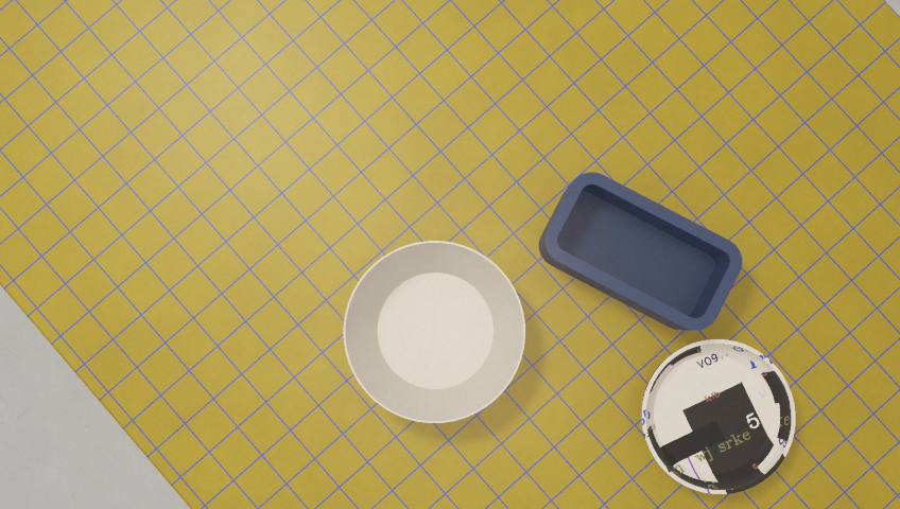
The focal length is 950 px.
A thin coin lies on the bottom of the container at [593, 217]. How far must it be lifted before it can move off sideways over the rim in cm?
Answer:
about 3.7 cm
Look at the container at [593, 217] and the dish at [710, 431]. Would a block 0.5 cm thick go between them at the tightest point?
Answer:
yes
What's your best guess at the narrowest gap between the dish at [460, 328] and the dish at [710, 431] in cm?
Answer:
about 9.2 cm
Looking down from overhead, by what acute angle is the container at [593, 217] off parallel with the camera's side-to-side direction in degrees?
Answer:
about 28°
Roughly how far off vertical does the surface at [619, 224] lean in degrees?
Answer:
about 90°
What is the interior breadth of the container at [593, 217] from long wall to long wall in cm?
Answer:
about 5.0 cm
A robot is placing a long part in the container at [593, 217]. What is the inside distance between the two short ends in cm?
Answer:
about 11.0 cm
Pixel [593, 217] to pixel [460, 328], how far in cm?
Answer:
about 12.3 cm
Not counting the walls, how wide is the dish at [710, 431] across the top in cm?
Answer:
about 9.9 cm
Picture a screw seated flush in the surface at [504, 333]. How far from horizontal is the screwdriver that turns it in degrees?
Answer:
about 25°
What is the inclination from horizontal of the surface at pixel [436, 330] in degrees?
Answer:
about 0°
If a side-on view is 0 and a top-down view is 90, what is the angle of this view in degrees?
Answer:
about 86°
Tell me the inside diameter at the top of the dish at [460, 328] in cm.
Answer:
about 11.8 cm
